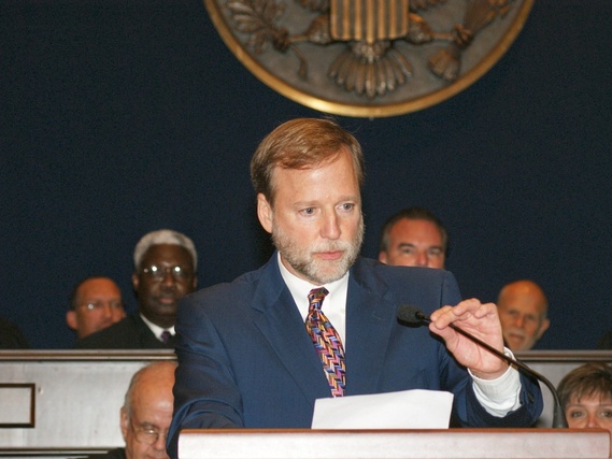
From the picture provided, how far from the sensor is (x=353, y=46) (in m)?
15.3

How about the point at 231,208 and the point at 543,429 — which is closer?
the point at 543,429

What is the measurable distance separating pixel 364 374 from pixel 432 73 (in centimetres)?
1026

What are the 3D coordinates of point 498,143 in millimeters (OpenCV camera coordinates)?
(1319, -589, 15485)

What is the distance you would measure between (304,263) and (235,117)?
10.4 m

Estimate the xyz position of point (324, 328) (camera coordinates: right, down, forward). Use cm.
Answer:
(4, 23, 534)

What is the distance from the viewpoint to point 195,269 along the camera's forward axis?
13.3 meters

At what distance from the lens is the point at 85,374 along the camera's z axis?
10549 mm

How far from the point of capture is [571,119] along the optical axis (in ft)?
50.8

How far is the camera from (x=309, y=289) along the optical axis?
5465 mm

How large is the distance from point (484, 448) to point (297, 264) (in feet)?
4.96

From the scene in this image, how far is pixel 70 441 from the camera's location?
1043 centimetres

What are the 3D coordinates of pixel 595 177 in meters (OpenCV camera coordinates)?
(1.98, -0.35, 15.50)

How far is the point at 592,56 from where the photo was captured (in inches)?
607

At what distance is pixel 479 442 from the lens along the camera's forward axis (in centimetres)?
383

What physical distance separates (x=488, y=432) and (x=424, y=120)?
1173cm

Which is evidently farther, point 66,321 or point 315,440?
point 66,321

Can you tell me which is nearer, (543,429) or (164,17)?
(543,429)

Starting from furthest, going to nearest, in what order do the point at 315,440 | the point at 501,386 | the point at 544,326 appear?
the point at 544,326 > the point at 501,386 > the point at 315,440

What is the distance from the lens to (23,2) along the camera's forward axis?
15.4 m

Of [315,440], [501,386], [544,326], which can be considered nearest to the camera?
[315,440]

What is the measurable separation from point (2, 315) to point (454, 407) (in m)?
10.4

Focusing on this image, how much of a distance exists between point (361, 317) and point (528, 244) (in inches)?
403
